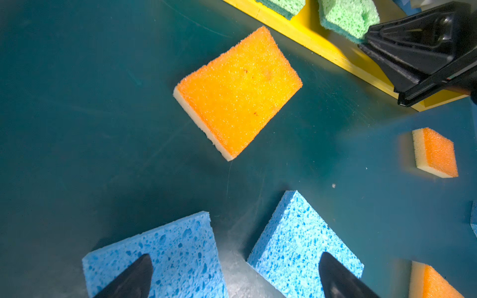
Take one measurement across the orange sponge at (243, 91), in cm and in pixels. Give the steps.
Real size ≈ 6.6 cm
Endpoints: (216, 58), (268, 121)
Size in the image = √((268 − 216)² + (121 − 58)²) = 82 px
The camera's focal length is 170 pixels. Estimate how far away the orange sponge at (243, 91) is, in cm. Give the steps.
Distance from the camera = focal length × real size / size in the image = 170 × 6.6 / 82 = 13.7 cm
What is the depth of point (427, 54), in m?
0.15
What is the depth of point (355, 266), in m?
0.18
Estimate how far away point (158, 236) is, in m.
0.11
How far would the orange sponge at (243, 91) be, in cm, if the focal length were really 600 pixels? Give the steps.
Distance from the camera = focal length × real size / size in the image = 600 × 6.6 / 82 = 48.3 cm
